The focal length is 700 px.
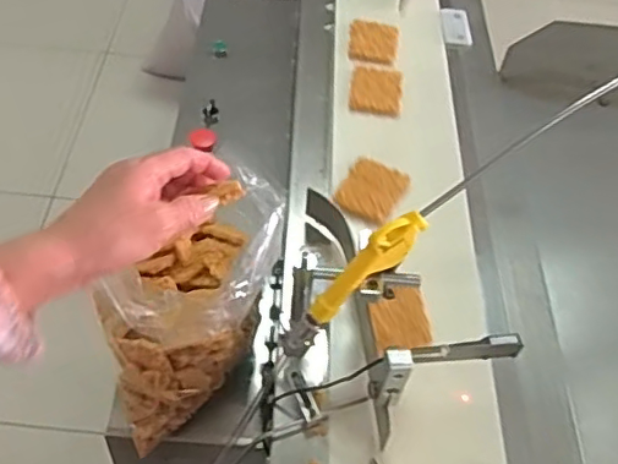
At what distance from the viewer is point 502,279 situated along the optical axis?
79.9 cm

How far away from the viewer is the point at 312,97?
0.987 meters

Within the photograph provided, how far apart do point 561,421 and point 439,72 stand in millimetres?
495

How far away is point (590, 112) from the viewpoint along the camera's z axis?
1.034 meters

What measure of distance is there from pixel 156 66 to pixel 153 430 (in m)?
1.598

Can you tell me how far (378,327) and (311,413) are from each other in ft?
0.400

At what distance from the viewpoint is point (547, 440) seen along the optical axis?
681 mm

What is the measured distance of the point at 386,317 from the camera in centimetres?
74.1

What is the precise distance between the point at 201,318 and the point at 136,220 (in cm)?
17.5

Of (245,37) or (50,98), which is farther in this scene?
(50,98)

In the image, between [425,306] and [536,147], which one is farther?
[536,147]

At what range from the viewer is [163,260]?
2.398 ft

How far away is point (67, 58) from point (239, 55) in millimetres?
1213

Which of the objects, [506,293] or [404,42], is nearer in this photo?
[506,293]

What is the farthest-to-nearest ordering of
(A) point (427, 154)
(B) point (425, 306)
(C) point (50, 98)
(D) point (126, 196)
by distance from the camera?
(C) point (50, 98) > (A) point (427, 154) > (B) point (425, 306) > (D) point (126, 196)

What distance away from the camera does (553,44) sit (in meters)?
0.999

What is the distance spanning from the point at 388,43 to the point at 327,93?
0.438 feet

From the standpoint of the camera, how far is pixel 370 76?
98.8 centimetres

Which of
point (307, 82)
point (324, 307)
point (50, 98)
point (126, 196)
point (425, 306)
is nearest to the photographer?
point (126, 196)

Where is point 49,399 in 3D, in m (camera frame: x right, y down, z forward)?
(-0.539, 0.348, 1.422)

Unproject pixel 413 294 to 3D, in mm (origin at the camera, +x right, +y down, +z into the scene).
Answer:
(110, 66, 752)

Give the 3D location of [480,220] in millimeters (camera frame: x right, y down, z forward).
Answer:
(203, -13, 844)

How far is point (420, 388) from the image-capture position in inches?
27.05
